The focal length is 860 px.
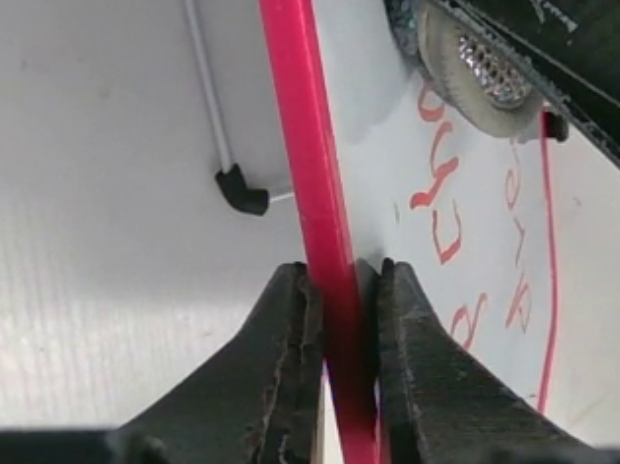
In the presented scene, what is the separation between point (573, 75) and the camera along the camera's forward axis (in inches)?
5.59

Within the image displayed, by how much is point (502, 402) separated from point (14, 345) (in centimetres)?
26.6

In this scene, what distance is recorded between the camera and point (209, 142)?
330mm

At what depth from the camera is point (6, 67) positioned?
0.957ft

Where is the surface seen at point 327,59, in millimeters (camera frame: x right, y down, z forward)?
(2, -22, 109)

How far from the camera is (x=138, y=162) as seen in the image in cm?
32.0

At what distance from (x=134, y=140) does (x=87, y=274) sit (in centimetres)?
5.3

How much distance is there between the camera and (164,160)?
0.324m

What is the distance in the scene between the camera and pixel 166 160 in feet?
1.064

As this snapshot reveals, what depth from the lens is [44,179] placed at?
0.307 m

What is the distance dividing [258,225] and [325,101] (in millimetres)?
243

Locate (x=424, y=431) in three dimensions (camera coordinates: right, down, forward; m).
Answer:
(0.010, 0.017, 0.076)

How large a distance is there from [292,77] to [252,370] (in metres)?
0.035

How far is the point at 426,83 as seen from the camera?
163mm

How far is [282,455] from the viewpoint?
74 mm

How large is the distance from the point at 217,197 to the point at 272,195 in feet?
0.075

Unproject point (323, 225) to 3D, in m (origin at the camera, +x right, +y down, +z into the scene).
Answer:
(0.002, -0.001, 0.112)
